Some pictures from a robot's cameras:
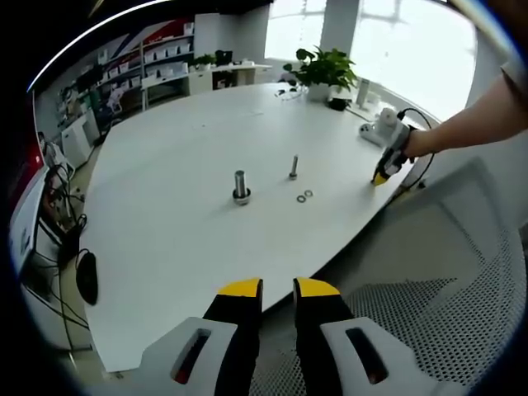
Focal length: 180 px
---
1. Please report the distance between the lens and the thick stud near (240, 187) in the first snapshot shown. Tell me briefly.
12.3in or so.
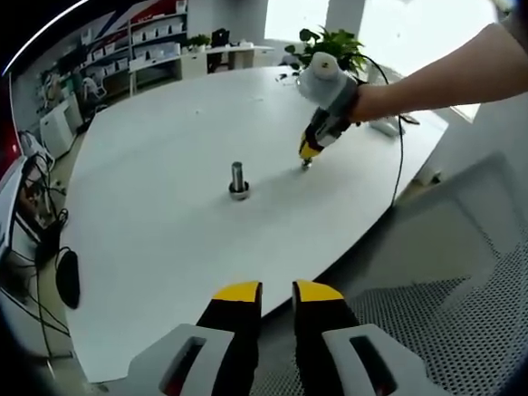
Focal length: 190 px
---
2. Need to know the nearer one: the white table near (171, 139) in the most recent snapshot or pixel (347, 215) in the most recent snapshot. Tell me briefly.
pixel (347, 215) in the most recent snapshot
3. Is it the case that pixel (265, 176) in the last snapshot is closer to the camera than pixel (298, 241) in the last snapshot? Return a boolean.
false
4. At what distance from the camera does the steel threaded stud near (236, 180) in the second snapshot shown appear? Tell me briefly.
Somewhere near 12.4in.
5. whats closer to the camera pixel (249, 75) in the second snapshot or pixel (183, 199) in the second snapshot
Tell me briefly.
It looks like pixel (183, 199) in the second snapshot is nearer.
